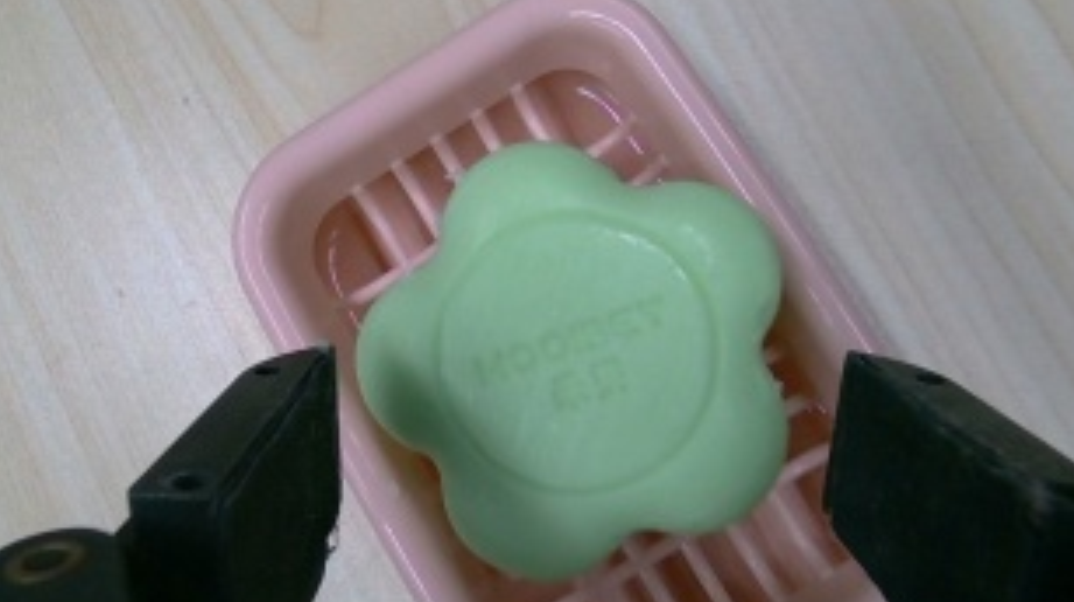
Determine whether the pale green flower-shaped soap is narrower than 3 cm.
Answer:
no
